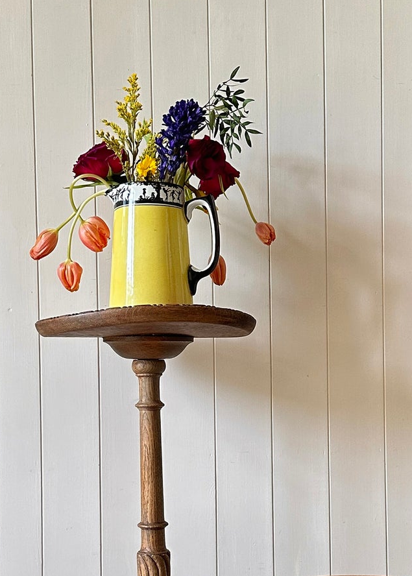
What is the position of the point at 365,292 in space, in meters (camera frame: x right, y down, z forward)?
(0.28, 0.01, 1.66)

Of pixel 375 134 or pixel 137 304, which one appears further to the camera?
pixel 375 134

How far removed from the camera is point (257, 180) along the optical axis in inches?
65.7

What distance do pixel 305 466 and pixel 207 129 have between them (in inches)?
24.2

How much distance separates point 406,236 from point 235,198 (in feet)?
1.03

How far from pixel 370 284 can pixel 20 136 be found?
0.67 m

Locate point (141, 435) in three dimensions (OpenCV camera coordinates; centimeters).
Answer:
(-10, 23, 141)

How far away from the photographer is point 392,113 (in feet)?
5.56

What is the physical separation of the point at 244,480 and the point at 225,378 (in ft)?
0.61

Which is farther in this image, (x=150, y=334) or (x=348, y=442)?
(x=348, y=442)

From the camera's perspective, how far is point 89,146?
166cm

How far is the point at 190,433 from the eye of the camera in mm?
1618

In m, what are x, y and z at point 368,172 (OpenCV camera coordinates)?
(0.29, -0.20, 1.68)

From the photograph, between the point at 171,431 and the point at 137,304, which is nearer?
the point at 137,304

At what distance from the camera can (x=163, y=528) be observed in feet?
4.59

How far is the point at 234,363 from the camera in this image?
164cm

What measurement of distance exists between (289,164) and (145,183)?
1.23ft

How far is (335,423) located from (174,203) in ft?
1.69

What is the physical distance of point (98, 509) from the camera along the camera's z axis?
1596mm

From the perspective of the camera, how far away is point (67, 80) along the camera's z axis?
1.67 metres

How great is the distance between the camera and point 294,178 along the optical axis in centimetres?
167
